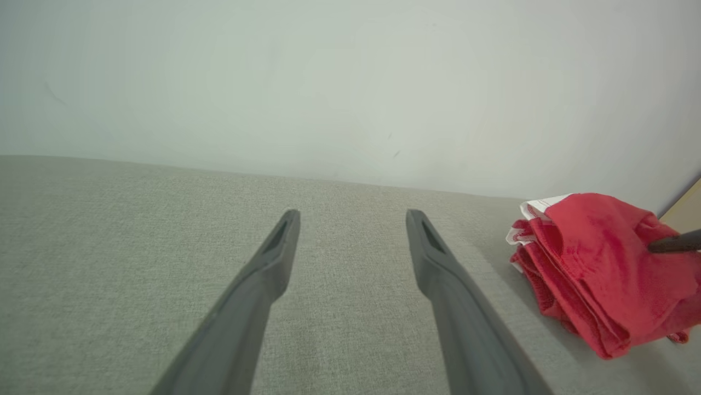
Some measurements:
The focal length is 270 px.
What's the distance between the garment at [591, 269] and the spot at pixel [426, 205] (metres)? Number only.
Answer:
0.193
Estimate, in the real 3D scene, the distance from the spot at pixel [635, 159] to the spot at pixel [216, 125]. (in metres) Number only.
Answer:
1.125
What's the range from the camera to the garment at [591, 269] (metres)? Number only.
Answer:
0.237
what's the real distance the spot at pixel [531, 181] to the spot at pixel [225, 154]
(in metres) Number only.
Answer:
0.733
